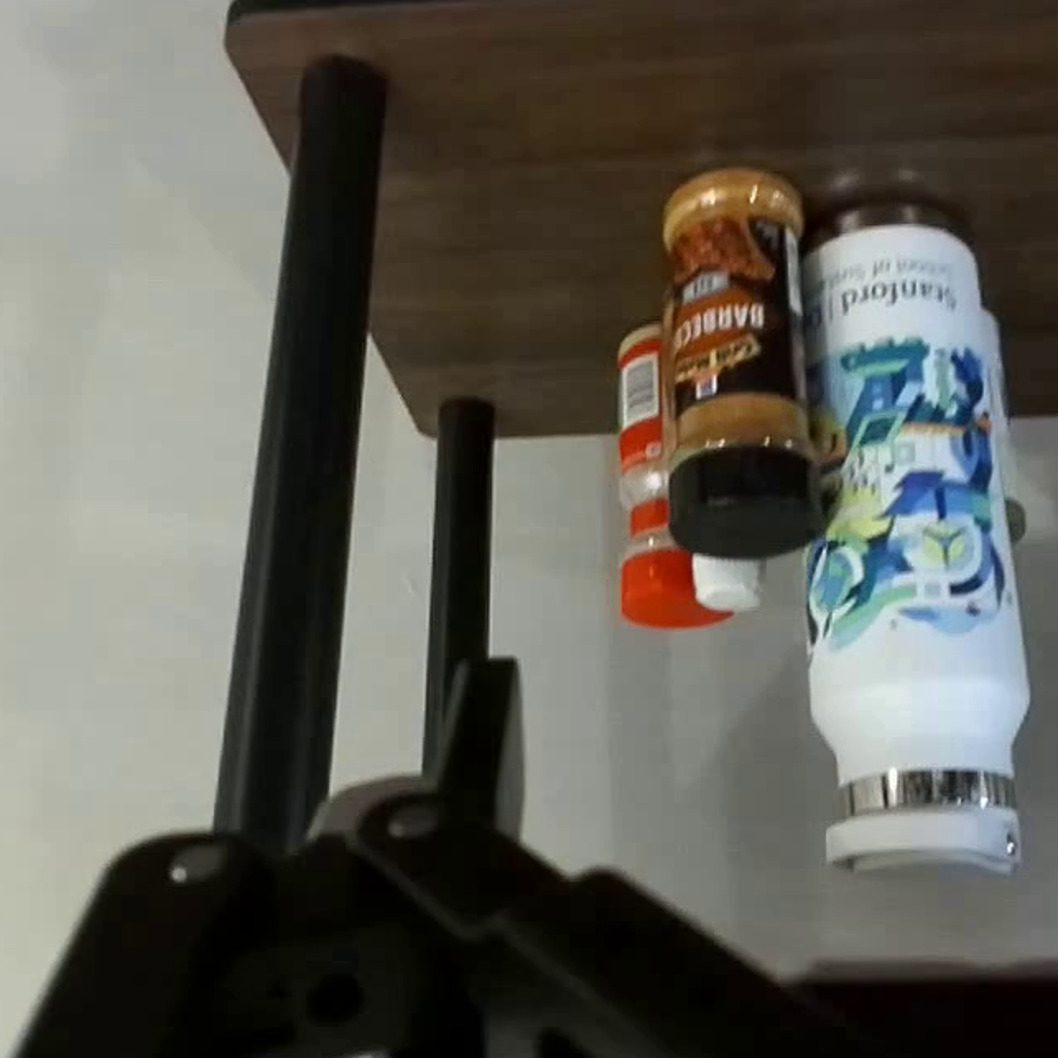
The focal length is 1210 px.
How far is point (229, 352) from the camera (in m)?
0.794
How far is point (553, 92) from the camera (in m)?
0.414
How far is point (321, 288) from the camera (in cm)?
37.4
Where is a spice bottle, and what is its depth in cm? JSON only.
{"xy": [739, 364], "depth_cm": 43.1}
